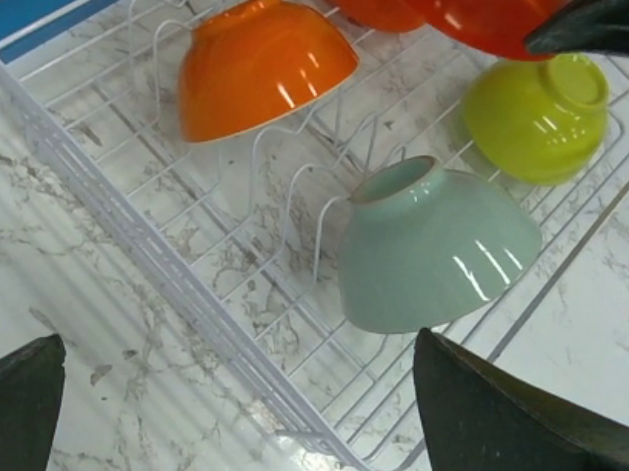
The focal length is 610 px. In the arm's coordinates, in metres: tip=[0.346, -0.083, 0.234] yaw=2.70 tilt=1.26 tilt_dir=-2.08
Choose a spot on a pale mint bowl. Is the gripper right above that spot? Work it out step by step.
Pale mint bowl: pixel (439, 240)
Where the gripper would land: (161, 442)
Error right in the picture ≈ 0.126 m
Error up in the picture ≈ 0.091 m
Picture right, in the arm's axes = (cos(yaw), sin(yaw)) = (cos(2.70), sin(2.70)) = (-0.904, 0.427)
Picture up, in the arm's axes = (-sin(yaw), cos(yaw)) = (-0.427, -0.904)
Move = error right × picture right + error up × picture up = 0.126 × (-0.904, 0.427) + 0.091 × (-0.427, -0.904) = (-0.153, -0.028) m
Target = tip + move = (0.346, -0.083) + (-0.153, -0.028) = (0.193, -0.111) m
Length of the move = √((-0.153)² + (-0.028)²) = 0.156 m
Lined up (within 0.02 m)? 0.156 ≥ 0.02, so no
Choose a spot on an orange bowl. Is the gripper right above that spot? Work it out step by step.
Orange bowl: pixel (271, 54)
Where the gripper would land: (161, 442)
Error right in the picture ≈ 0.041 m
Error up in the picture ≈ 0.196 m
Picture right, in the arm's axes = (cos(yaw), sin(yaw)) = (cos(2.70), sin(2.70)) = (-0.904, 0.427)
Picture up, in the arm's axes = (-sin(yaw), cos(yaw)) = (-0.427, -0.904)
Move = error right × picture right + error up × picture up = 0.041 × (-0.904, 0.427) + 0.196 × (-0.427, -0.904) = (-0.121, -0.160) m
Target = tip + move = (0.346, -0.083) + (-0.121, -0.160) = (0.225, -0.243) m
Length of the move = √((-0.121)² + (-0.160)²) = 0.201 m
Lined up (within 0.02 m)? 0.201 ≥ 0.02, so no
